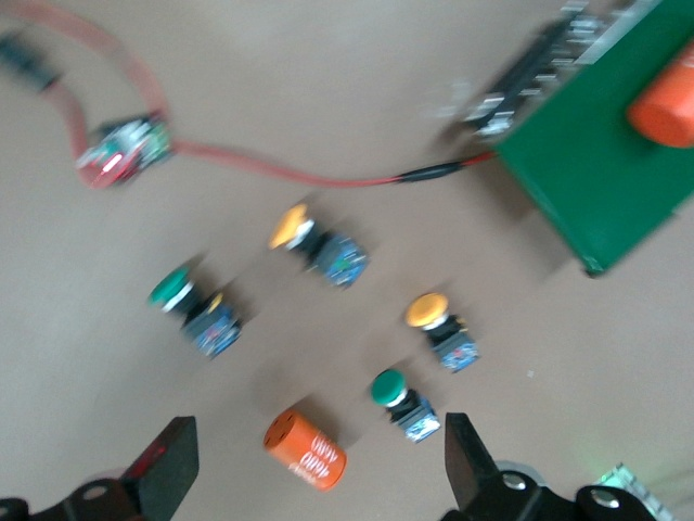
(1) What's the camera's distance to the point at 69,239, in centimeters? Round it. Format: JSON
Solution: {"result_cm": 35}
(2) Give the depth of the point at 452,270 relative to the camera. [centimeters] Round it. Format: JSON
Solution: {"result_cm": 41}
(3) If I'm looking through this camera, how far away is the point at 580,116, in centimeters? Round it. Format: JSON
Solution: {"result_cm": 30}
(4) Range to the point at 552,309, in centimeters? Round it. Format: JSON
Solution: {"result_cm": 44}
